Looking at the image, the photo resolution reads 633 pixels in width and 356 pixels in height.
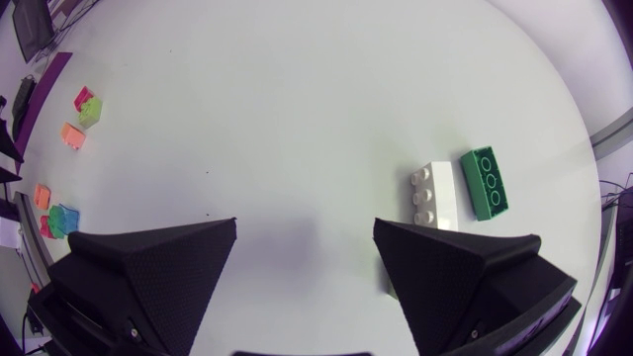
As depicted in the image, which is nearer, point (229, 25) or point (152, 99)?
point (152, 99)

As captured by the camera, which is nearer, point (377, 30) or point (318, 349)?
point (318, 349)

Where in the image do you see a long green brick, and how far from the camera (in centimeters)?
[486, 183], 15.3 centimeters

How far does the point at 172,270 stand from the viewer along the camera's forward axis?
6.0 cm

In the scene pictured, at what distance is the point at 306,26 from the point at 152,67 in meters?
0.20

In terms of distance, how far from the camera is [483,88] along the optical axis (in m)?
0.21

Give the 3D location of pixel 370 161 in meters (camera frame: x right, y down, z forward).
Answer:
(0.050, -0.004, 0.179)

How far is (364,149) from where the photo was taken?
18.1 cm

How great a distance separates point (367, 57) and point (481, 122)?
147mm

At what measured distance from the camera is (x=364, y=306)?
5.71 inches

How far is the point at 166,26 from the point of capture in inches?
9.42

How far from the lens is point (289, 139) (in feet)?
0.60

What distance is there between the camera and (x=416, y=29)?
233 millimetres

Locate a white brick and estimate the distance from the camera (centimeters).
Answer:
(434, 194), 14.0 centimeters

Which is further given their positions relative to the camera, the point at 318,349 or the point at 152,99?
the point at 152,99

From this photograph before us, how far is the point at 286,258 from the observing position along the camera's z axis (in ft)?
0.51

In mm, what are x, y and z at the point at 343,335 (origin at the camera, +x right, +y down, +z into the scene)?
(28, 132, 138)

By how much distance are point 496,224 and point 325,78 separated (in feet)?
0.74

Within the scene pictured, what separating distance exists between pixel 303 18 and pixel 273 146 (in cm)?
17.3
